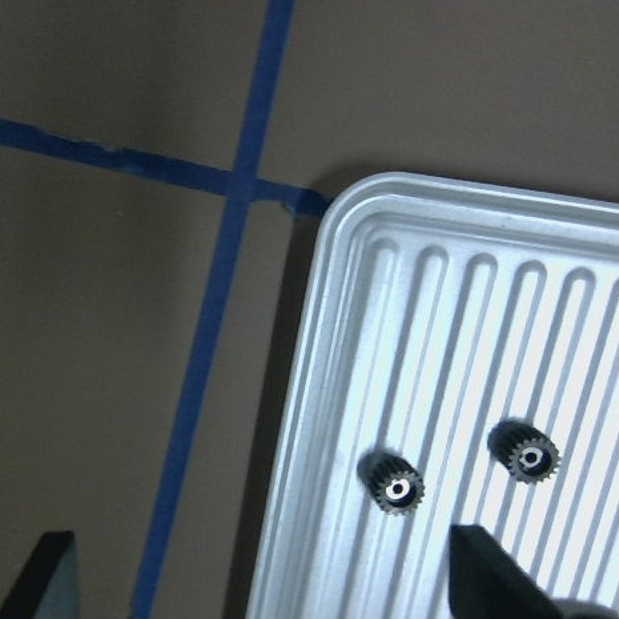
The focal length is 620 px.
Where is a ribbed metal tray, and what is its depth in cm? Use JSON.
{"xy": [469, 305], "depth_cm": 25.1}
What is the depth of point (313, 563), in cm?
27.5
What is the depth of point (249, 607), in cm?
27.6
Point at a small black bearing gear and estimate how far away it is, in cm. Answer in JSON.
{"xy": [522, 446], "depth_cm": 25.1}
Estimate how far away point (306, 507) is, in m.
0.271
